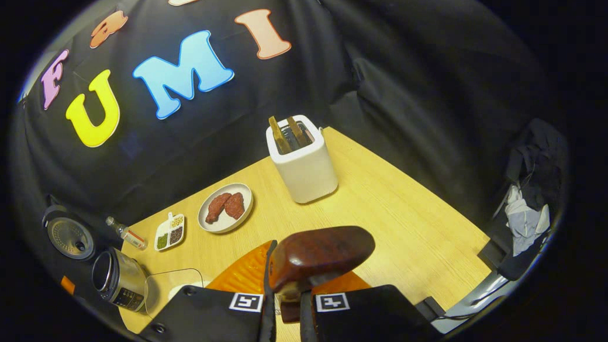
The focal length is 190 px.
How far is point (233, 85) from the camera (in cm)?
64.1
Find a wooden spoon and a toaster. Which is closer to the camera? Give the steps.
Wooden spoon: pixel (318, 257), depth ≈ 5.7 cm
Toaster: pixel (302, 161), depth ≈ 36.4 cm
Comparison: 5.7 < 36.4
Closer to the camera: wooden spoon
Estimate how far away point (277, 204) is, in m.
0.491
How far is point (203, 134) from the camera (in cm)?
68.5
